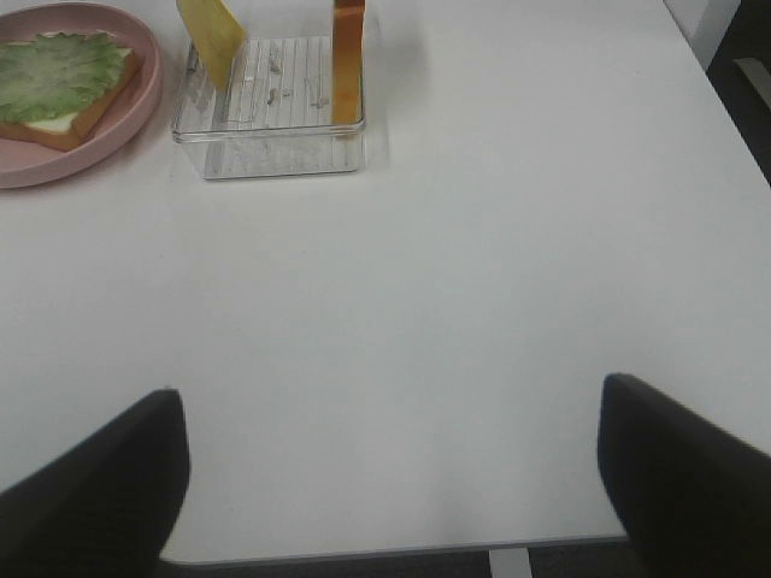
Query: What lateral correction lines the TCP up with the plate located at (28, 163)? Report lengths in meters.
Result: 0.257 left
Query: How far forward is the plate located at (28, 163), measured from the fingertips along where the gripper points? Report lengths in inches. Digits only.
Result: 13.9
